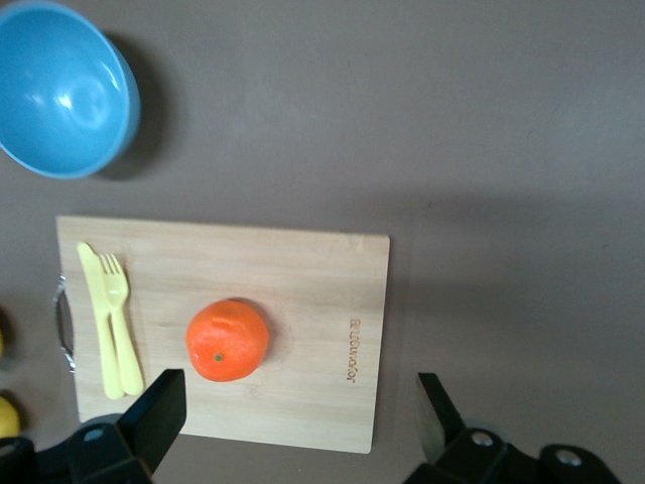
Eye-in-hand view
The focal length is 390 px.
Measured across, the orange located at [229, 341] comes to 7.3 cm.
The z-distance from the camera to the wooden cutting board located at [302, 292] is 38.3 cm.
By my estimate, the blue bowl located at [62, 90] is 35.3 cm from the camera.
